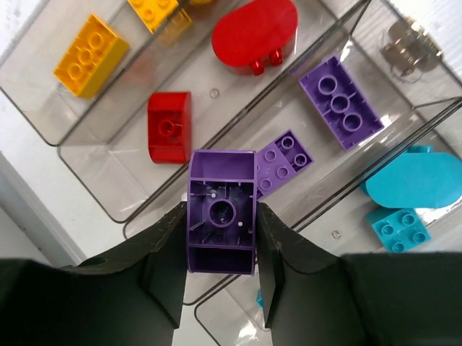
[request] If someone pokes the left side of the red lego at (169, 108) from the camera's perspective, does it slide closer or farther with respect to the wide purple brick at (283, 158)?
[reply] Closer.
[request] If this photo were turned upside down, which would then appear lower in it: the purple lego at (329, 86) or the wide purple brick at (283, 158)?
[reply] The purple lego.
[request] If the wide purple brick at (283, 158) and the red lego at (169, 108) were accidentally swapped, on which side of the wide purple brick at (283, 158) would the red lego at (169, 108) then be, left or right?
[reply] Right.
